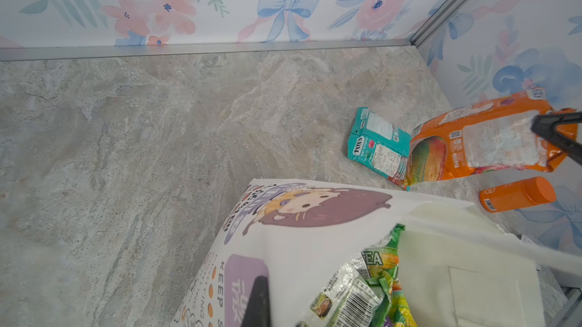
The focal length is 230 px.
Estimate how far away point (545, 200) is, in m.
0.439
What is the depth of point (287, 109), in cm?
47.8
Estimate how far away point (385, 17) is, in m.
0.638
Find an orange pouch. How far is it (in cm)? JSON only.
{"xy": [481, 137], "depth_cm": 32.4}
